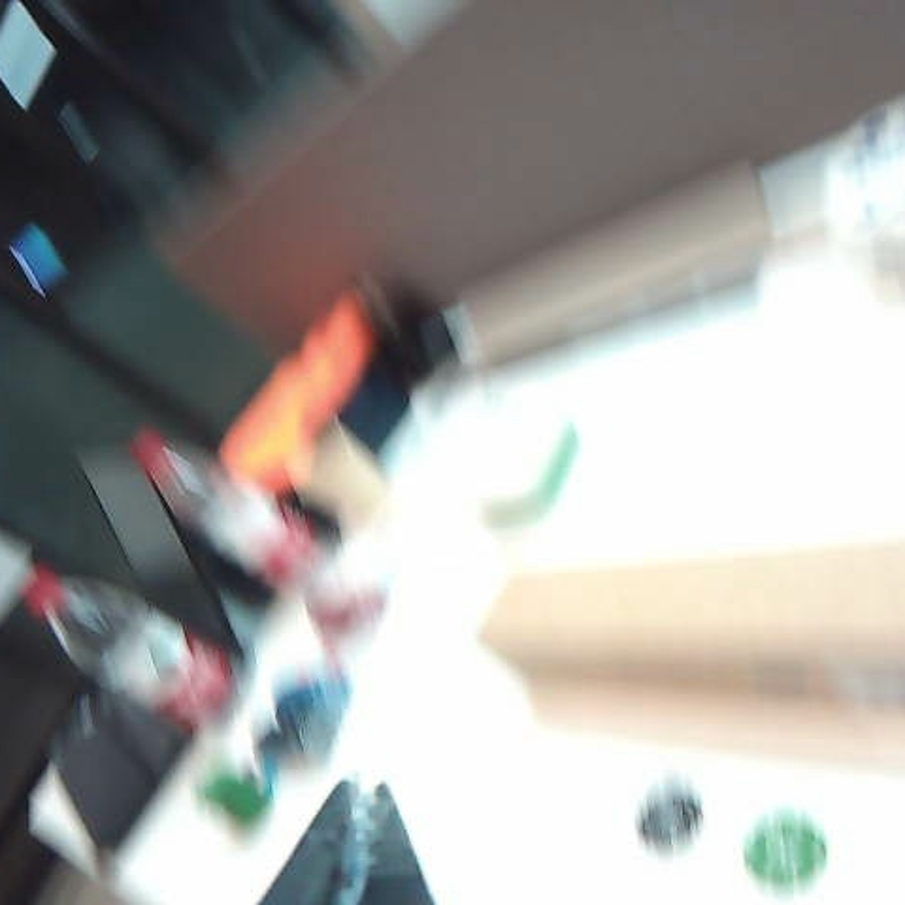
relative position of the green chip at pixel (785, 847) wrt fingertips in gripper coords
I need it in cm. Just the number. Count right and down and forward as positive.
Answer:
[+14.9, +24.8, +16.1]
